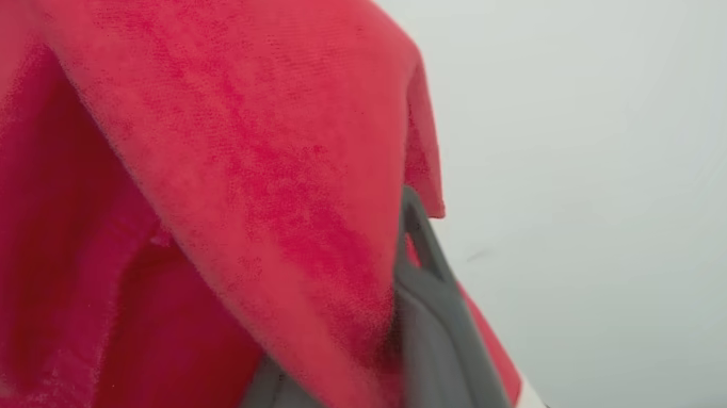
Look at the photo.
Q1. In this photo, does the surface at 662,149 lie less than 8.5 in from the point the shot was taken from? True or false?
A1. false

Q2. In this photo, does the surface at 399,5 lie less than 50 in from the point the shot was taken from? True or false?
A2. true

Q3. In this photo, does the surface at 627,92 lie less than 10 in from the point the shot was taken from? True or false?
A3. false

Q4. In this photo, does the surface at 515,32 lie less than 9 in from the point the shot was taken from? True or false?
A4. false

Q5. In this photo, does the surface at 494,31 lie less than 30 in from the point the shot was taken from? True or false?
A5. true

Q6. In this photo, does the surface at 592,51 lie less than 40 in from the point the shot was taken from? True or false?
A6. true

